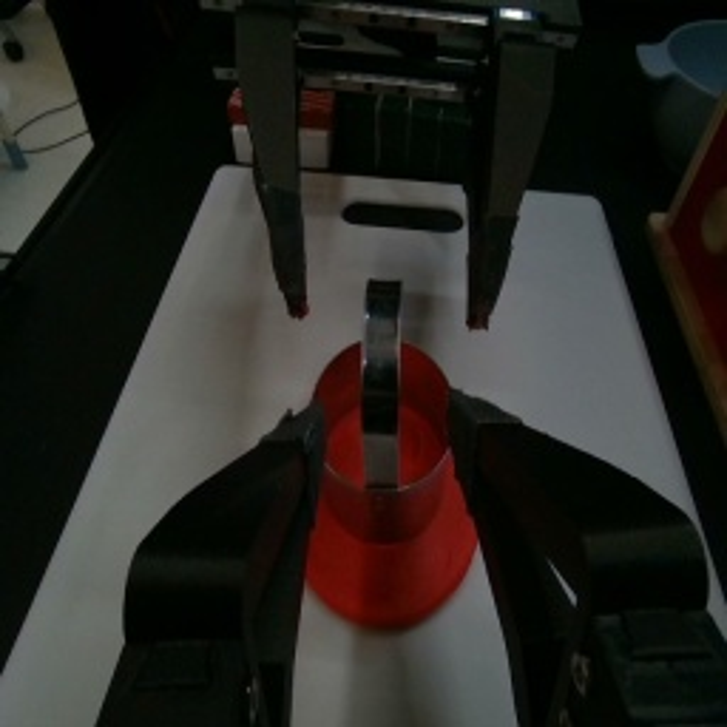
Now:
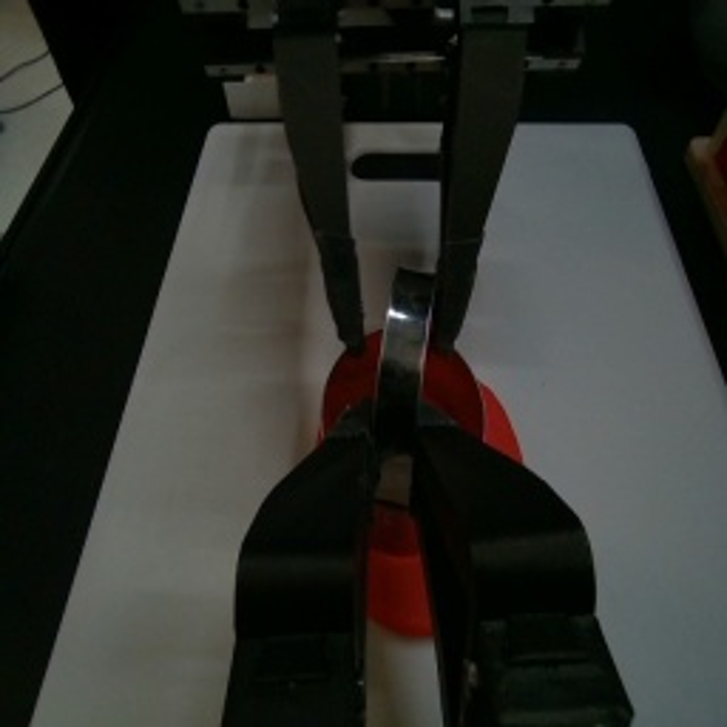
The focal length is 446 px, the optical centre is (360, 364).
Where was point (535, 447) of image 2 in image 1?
hidden
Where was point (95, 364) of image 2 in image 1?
[93, 363]
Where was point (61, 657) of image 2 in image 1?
[35, 621]
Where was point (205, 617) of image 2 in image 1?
hidden
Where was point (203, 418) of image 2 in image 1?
[188, 418]
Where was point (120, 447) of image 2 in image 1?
[109, 437]
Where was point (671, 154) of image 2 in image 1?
[633, 226]
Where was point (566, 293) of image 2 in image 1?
[530, 337]
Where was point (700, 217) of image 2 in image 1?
[655, 281]
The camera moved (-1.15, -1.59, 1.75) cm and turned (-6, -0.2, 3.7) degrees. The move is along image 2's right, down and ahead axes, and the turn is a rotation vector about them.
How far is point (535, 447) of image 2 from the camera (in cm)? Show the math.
In image 1: hidden, so can't triangulate
Estimated depth ≈ 19.0 cm
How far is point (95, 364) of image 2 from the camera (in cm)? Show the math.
In image 1: (93, 363)
Lens distortion: small
Without the rotation = (93, 363) rotated by (6, 0.2, -3.7) degrees = (93, 333)
Parallax in y = 333 − 364 = -31 px
Pixels from centre = 333 − 364 = -31 px
Depth = (focal length × move down − pixels from centre × move ahead) / parallax = (446 × (-1.59) − (-31) × 1.75) / (-31) = (-709.14 − (-54.25)) / (-31) = -654.89 / (-31) = 21.1 cm
